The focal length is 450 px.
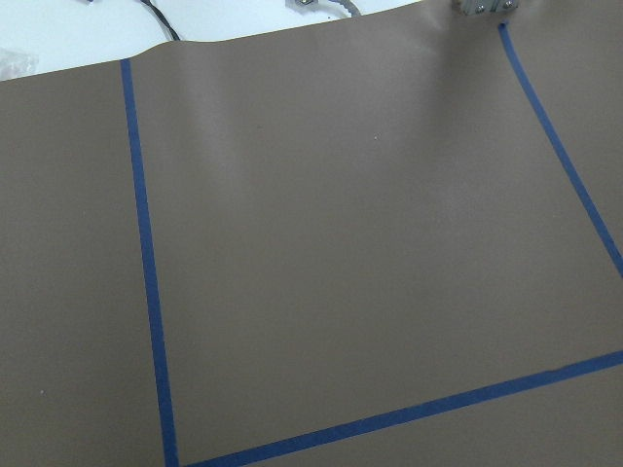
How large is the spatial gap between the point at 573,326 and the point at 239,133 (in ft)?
1.129

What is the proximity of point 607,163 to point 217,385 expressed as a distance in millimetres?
412

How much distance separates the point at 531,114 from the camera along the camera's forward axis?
0.452 m

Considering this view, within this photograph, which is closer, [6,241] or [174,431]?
[174,431]

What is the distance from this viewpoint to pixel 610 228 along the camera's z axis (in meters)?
0.408

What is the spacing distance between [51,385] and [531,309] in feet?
1.298

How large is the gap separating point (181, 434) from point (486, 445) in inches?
9.14

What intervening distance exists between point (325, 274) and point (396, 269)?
6.2 centimetres

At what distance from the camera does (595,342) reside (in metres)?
0.371

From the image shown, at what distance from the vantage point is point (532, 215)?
1.351 feet

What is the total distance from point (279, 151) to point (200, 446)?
26.4 cm

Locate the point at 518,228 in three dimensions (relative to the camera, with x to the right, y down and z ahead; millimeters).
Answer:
(187, -7, 407)

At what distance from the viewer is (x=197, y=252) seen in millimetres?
397

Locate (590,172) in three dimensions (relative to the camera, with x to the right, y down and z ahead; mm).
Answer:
(265, -60, 428)

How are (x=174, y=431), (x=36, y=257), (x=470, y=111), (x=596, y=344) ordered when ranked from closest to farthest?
(x=174, y=431), (x=596, y=344), (x=36, y=257), (x=470, y=111)

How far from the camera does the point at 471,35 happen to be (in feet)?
1.596

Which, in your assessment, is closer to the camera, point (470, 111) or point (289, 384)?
point (289, 384)

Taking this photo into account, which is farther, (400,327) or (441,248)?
(441,248)

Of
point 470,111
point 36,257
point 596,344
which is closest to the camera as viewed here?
point 596,344

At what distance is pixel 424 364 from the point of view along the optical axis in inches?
14.33

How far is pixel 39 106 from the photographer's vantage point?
0.452 m

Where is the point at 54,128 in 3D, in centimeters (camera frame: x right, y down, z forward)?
(-25.2, -10.5, 44.2)

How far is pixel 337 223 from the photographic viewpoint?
1.339ft
